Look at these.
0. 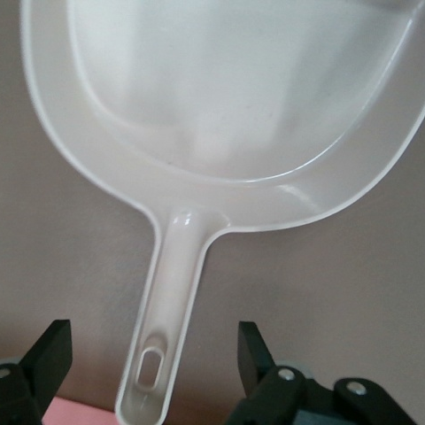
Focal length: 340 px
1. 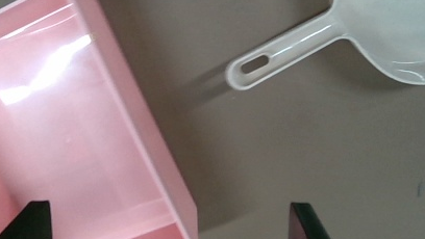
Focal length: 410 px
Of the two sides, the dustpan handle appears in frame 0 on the left.
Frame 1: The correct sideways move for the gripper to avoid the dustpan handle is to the left.
